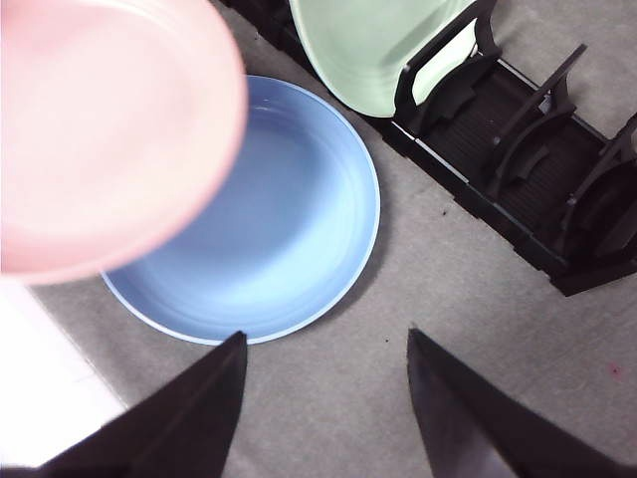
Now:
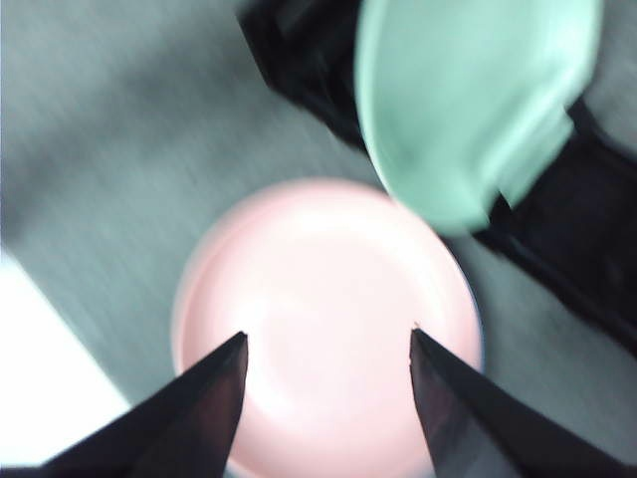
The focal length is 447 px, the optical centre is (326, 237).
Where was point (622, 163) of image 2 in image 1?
[514, 83]
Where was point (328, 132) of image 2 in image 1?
[257, 34]
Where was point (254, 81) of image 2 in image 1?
out of view
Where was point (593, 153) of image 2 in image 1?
[491, 74]
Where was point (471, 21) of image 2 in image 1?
out of view
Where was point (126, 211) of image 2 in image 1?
hidden
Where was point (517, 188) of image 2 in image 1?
[423, 86]
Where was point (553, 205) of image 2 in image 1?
[454, 112]
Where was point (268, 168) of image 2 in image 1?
hidden
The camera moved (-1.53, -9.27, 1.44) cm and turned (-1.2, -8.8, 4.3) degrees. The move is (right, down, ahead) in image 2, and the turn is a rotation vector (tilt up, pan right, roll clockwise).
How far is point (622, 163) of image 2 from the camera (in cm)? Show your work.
Same point in image 1: (514, 83)
Lens distortion: small
Without the rotation = (514, 83) rotated by (1.2, 8.8, -4.3) degrees = (589, 42)
Parallax in y = 42 − 163 = -121 px
Pixels from centre = 42 − 237 = -195 px
Depth = (focal length × move down − pixels from centre × move ahead) / parallax = (447 × (-9.27) − (-195) × 1.44) / (-121) = (-4143.69 − (-280.8)) / (-121) = -3862.89 / (-121) = 31.9 cm
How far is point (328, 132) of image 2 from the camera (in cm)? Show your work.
Same point in image 1: (257, 34)
Lens distortion: small
Without the rotation = (257, 34) rotated by (1.2, 8.8, -4.3) degrees = (311, 29)
Parallax in y = 29 − 132 = -103 px
Pixels from centre = 29 − 237 = -208 px
Depth = (focal length × move down − pixels from centre × move ahead) / parallax = (447 × (-9.27) − (-208) × 1.44) / (-103) = (-4143.69 − (-299.52)) / (-103) = -3844.17 / (-103) = 37.3 cm
